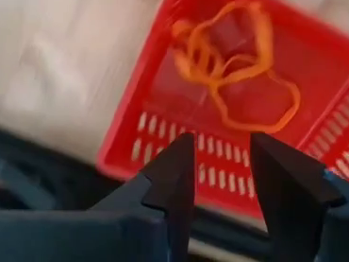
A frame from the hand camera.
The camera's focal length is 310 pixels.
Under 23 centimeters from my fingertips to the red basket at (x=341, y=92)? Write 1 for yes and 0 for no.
1

